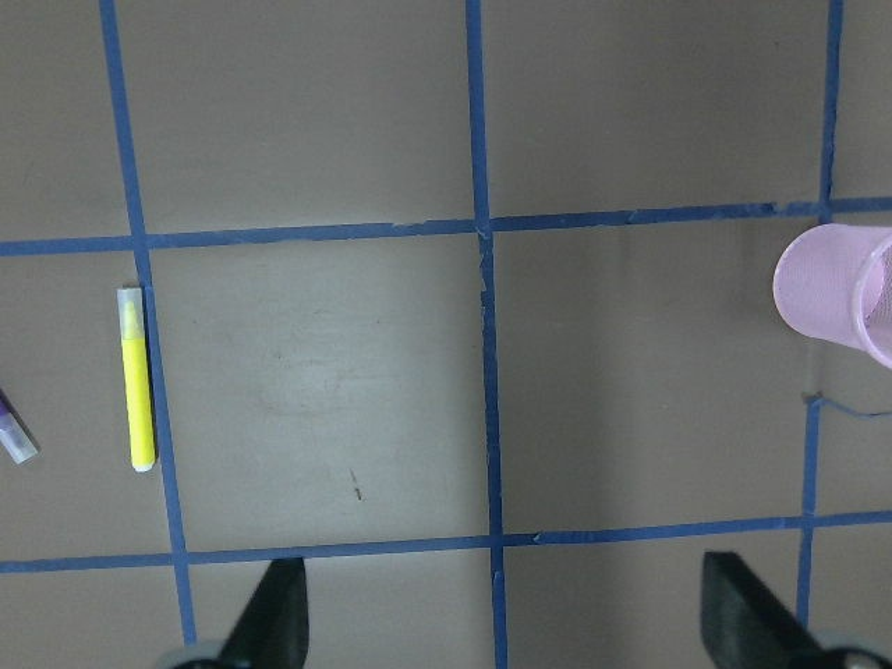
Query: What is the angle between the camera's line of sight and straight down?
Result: 10°.
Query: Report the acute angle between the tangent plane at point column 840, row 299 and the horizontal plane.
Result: 84°.
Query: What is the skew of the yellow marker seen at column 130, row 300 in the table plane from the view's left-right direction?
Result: 89°.
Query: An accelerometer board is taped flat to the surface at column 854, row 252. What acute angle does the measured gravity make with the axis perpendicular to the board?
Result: 88°.
